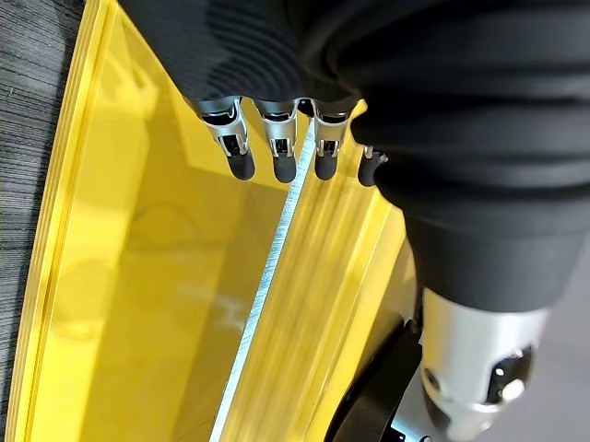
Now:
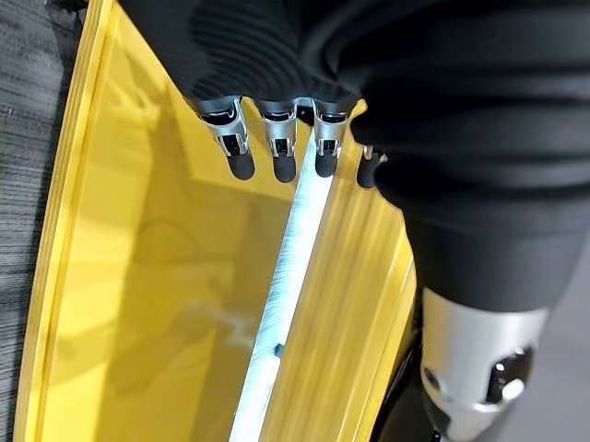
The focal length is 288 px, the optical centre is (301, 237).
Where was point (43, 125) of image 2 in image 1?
[44, 105]
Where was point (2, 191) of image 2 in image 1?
[3, 169]
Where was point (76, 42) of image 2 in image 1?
[77, 22]
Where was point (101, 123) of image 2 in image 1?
[99, 106]
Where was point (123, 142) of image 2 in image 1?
[121, 125]
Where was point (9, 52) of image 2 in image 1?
[11, 30]
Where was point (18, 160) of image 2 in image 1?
[19, 139]
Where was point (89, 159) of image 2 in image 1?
[87, 141]
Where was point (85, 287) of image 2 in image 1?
[80, 266]
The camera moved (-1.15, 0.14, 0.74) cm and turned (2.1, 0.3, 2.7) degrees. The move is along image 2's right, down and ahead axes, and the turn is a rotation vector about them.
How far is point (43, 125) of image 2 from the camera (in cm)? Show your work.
Same point in image 1: (44, 105)
Lens distortion: small
Without the rotation = (44, 105) rotated by (-2.1, -0.3, -2.7) degrees = (40, 129)
Shift in y = 129 - 125 = 4 px, too small to triangulate
Estimated depth ≈ 30.4 cm
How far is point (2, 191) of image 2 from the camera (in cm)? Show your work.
Same point in image 1: (3, 169)
Lens distortion: small
Without the rotation = (3, 169) rotated by (-2.1, -0.3, -2.7) degrees = (-1, 194)
Shift in x = -1 - 2 = -3 px, too small to triangulate
Estimated depth ≈ 28.9 cm
